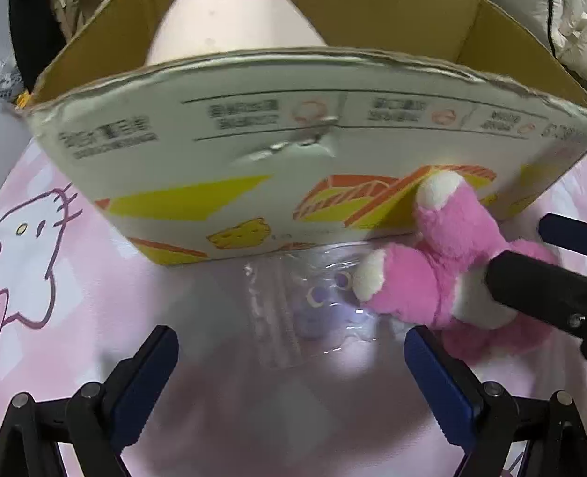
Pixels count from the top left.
Input: Need the farther of the spot at pixel (x=58, y=202) and the spot at pixel (x=244, y=389) from the camera.
Output: the spot at pixel (x=58, y=202)
Input: Need the farther of the spot at pixel (x=489, y=121) and the spot at pixel (x=433, y=328) from the camera.
Output: the spot at pixel (x=433, y=328)
Input: Need the farther of the spot at pixel (x=211, y=409) and the spot at pixel (x=393, y=105) from the camera.
Output: the spot at pixel (x=211, y=409)
Input: How far off is the spot at pixel (x=227, y=230) from whoever took this picture?
Output: roughly 4.5 inches
Input: Please give distance of the spot at pixel (x=489, y=121) from the spot at pixel (x=58, y=202).
Output: roughly 10.2 inches
